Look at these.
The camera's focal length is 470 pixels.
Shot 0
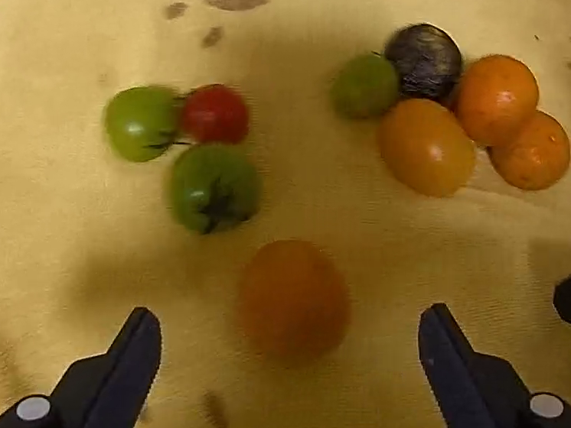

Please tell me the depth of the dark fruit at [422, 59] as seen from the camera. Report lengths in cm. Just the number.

21.0

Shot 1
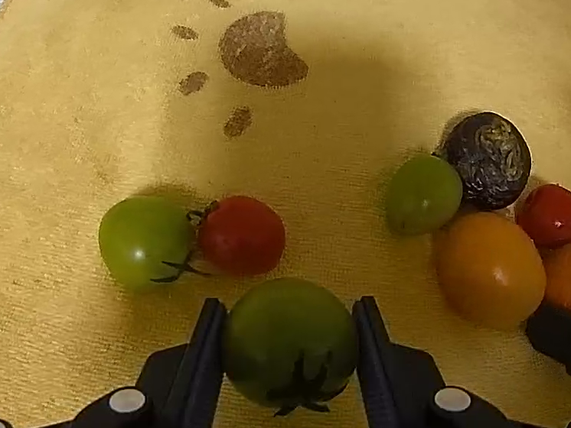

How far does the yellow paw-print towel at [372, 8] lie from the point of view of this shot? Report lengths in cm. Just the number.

22.2

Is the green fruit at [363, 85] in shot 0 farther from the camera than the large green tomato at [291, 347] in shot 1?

yes

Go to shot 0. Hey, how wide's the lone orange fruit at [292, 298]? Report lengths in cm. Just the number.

3.7

